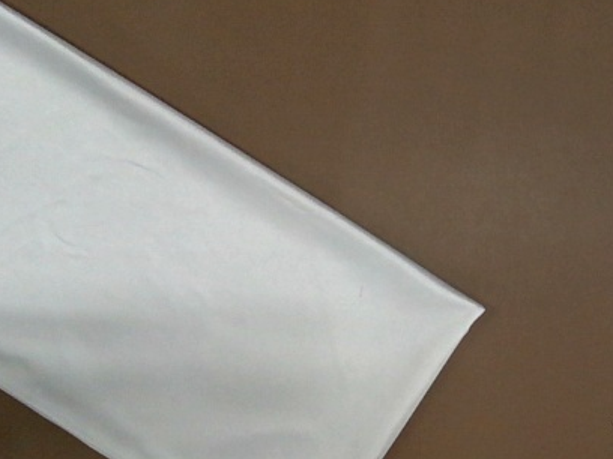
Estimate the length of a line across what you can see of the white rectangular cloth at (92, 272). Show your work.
Physical span ≈ 34.7 cm
Edges: (13, 395), (190, 122)
Span in the image = sqrt((190 - 13)^2 + (395 - 122)^2) = 325 px
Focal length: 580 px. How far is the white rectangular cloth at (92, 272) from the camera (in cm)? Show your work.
Distance from the camera = focal length * physical span / span in the image = 580 * 34.7 / 325 = 61.9 cm
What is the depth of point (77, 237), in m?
0.611
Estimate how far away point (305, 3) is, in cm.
60.3
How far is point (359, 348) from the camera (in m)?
0.609
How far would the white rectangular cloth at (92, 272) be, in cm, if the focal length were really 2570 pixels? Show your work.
Distance from the camera = focal length * physical span / span in the image = 2570 * 34.7 / 325 = 274.4 cm
